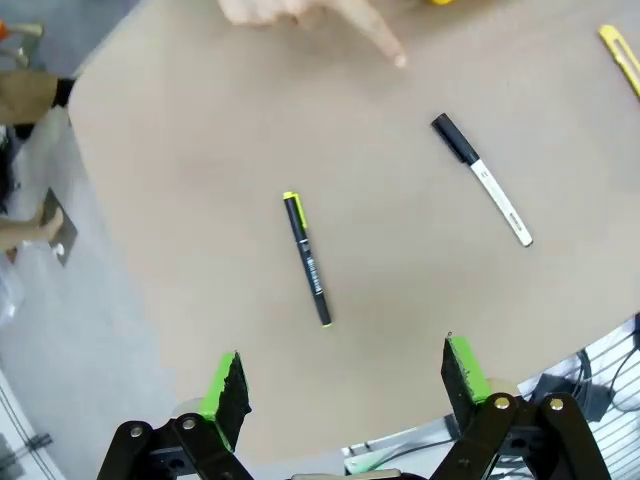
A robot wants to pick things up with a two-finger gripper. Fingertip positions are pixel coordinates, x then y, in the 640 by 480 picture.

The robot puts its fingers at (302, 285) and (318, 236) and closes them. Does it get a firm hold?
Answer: No

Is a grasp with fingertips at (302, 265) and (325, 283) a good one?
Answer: No

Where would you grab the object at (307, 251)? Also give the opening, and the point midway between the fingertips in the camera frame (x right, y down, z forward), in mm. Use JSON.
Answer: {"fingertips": [[294, 262], [324, 255]], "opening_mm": 31, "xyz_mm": [-9, 16, 343]}

